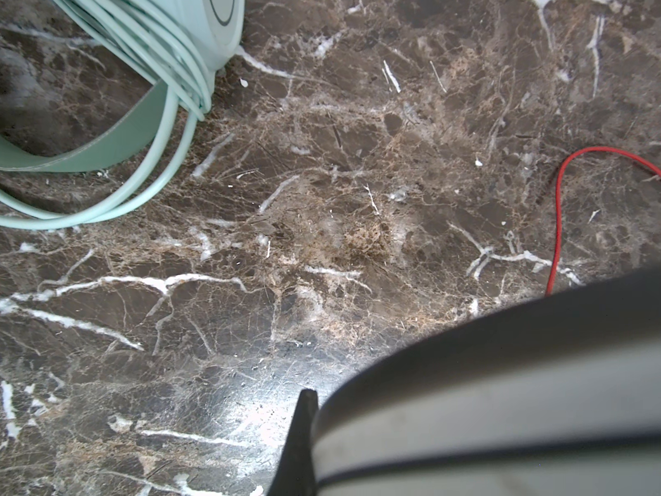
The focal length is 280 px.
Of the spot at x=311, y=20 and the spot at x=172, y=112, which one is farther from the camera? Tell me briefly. The spot at x=311, y=20 is further away.
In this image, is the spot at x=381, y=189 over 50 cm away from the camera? no
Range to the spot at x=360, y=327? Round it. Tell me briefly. Roughly 24 cm.
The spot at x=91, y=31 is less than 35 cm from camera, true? yes
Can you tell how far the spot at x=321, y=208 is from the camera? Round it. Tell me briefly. 23 cm from the camera.
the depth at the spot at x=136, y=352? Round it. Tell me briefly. 20 cm from the camera.
